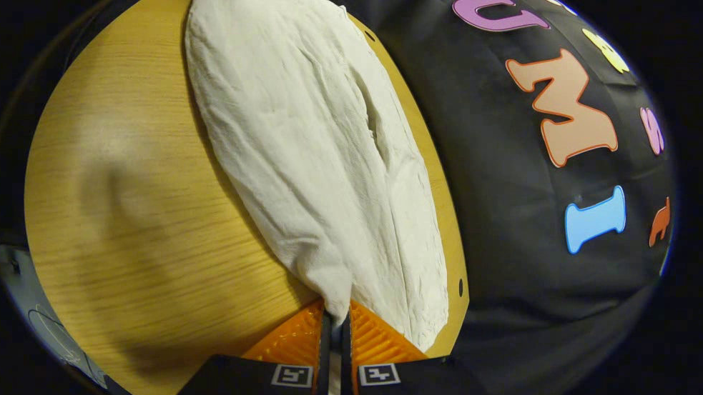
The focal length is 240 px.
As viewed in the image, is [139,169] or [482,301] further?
[482,301]

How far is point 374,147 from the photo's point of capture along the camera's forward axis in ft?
0.682

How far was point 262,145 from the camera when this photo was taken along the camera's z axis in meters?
0.118

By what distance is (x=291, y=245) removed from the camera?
4.72 inches

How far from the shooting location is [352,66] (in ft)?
0.803

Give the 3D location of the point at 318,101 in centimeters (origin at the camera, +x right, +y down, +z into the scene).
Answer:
(-2.6, -9.1, 17.6)

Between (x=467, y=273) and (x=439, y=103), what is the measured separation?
0.614 m

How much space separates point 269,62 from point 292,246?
0.154 m

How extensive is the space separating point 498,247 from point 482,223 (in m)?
0.103

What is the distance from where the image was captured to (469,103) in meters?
0.559

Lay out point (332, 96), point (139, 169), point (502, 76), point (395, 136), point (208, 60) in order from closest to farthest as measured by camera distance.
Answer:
point (139, 169) < point (208, 60) < point (332, 96) < point (395, 136) < point (502, 76)

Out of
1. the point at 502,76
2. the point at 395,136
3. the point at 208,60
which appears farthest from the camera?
the point at 502,76

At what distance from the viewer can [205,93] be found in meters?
0.096

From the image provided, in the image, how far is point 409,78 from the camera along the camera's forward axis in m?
0.661

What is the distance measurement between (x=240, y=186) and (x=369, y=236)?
119 mm

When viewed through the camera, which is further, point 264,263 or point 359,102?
point 359,102

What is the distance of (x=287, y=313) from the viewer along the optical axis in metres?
0.109

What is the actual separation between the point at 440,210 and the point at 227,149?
0.466 metres

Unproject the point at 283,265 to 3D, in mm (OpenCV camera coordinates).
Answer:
(-38, 44, 120)

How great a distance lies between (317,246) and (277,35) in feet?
0.696

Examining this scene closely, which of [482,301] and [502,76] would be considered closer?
[502,76]

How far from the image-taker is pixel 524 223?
1.711 ft

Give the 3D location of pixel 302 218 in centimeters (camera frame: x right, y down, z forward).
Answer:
(-2.8, 1.4, 12.8)
